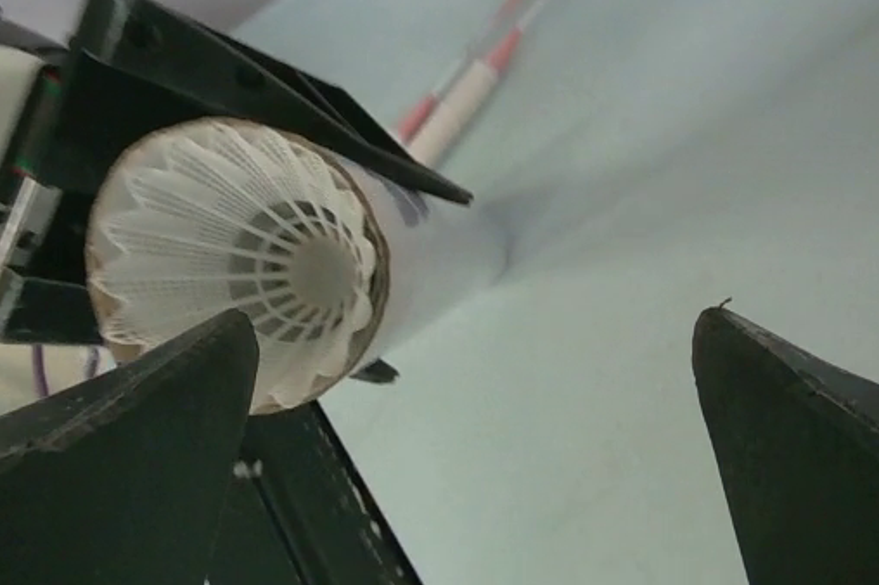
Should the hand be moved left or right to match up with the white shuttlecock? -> left
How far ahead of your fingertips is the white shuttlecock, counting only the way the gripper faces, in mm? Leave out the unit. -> 34
